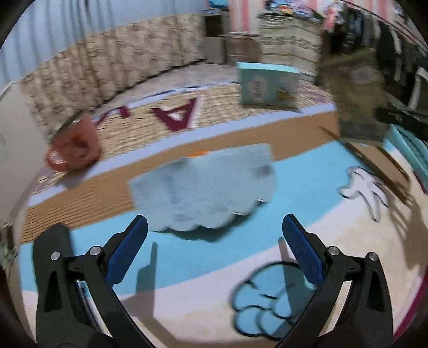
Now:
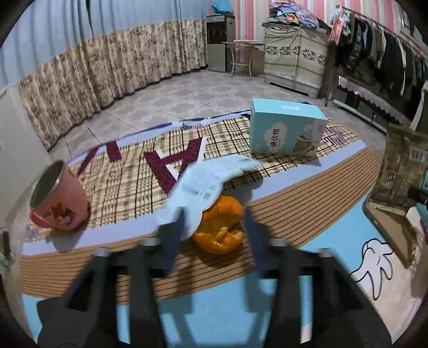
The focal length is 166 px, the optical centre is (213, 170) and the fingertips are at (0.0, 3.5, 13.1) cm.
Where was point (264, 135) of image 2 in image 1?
[248, 87]
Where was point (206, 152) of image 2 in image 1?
[203, 104]
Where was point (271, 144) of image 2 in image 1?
[256, 95]
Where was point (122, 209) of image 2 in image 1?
[132, 144]
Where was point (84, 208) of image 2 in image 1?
[98, 146]
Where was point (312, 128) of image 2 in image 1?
[287, 80]
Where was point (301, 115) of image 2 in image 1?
[277, 69]
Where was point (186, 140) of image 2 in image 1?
[186, 99]
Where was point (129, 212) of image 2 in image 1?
[139, 145]
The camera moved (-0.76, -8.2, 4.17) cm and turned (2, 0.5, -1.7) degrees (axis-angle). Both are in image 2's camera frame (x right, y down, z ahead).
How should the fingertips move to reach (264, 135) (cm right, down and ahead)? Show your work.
In image 1: (248, 87)
Lens distortion: too large to triangulate
Estimated depth ≈ 21.4 cm
Right of the camera ≈ 6.8 cm
Down from the camera ≈ -4.8 cm
From the fingertips = (right, down, depth) − fingertips = (6.8, -4.8, 21.4) − (0.0, 3.5, 13.1) = (6.8, -8.3, 8.3) cm
Between the fingers? no
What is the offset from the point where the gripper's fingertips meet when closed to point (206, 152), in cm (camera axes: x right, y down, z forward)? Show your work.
In image 1: (203, 104)
Lens distortion: too large to triangulate
Estimated depth ≈ 24.1 cm
Right of the camera = (x − centre x) × depth / focal length = (206 − 213) × 24.1 / 166 = -1.0 cm
Down from the camera = (y − centre y) × depth / focal length = (152 − 170) × 24.1 / 166 = -2.6 cm
From the fingertips = (right, down, depth) − fingertips = (-1.0, -2.6, 24.1) − (0.0, 3.5, 13.1) = (-1.0, -6.1, 11.0) cm
Between the fingers? no
